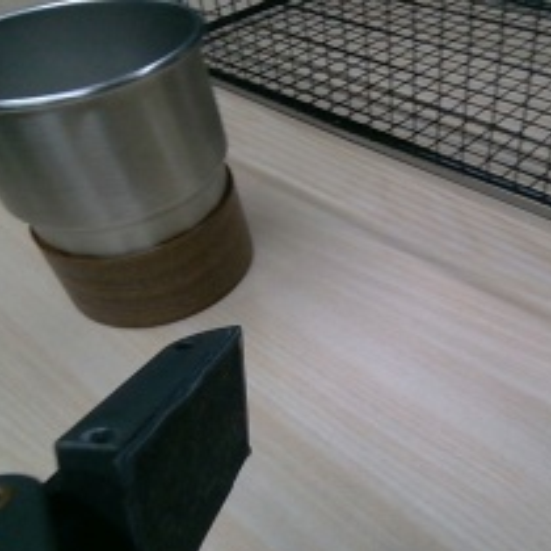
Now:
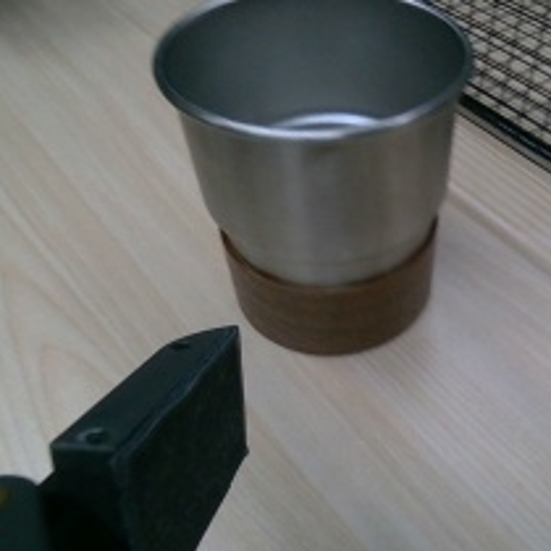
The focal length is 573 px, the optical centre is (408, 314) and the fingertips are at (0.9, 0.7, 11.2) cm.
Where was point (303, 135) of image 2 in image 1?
[55, 97]
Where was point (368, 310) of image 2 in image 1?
[180, 271]
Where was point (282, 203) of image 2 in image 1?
[61, 171]
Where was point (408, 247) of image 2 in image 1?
[201, 205]
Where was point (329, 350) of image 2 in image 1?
[153, 320]
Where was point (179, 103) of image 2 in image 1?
out of view
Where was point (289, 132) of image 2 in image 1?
[43, 98]
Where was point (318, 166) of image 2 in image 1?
[81, 126]
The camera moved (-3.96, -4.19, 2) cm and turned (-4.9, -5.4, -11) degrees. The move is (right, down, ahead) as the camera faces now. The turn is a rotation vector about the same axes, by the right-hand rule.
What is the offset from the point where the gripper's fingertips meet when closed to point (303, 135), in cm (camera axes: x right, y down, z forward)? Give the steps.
Same point in image 1: (55, 97)
Lens distortion: small
With the camera's turn undone = (55, 97) rotated by (4.9, 5.4, 11) degrees = (164, -7)
Parallax in y = -7 − 135 = -142 px
Pixels from centre = -7 − 314 = -321 px
Depth = (focal length × move down − pixels from centre × move ahead) ÷ parallax = (573 × (-4.19) − (-321) × 2) ÷ (-142) = (-2400.87 − (-642)) ÷ (-142) = -1758.87 ÷ (-142) = 12.4 cm
Right of the camera = (x − centre x) × depth ÷ focal length = (303 − 408) × 12.4 ÷ 573 = -2.3 cm
Down from the camera = (y − centre y) × depth ÷ focal length = (135 − 314) × 12.4 ÷ 573 = -3.9 cm
Offset = (right, down, depth) − fingertips = (-2.3, -3.9, 12.4) − (0.9, 0.7, 11.2) = (-3.2, -4.6, 1.2) cm
Is that point where the fingertips would close? no
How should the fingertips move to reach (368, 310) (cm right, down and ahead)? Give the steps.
Same point in image 1: (180, 271)
Lens distortion: small
With the camera's turn undone = (180, 271) rotated by (4.9, 5.4, 11) degrees = (254, 187)
Parallax in y = 187 − 310 = -123 px
Pixels from centre = 187 − 314 = -127 px
Depth = (focal length × move down − pixels from centre × move ahead) ÷ parallax = (573 × (-4.19) − (-127) × 2) ÷ (-123) = (-2400.87 − (-254)) ÷ (-123) = -2146.87 ÷ (-123) = 17.5 cm
Right of the camera = (x − centre x) × depth ÷ focal length = (368 − 408) × 17.5 ÷ 573 = -1.2 cm
Down from the camera = (y − centre y) × depth ÷ focal length = (310 − 314) × 17.5 ÷ 573 = -0.1 cm
Offset = (right, down, depth) − fingertips = (-1.2, -0.1, 17.5) − (0.9, 0.7, 11.2) = (-2.1, -0.8, 6.3) cm
Is that point where the fingertips would close? no
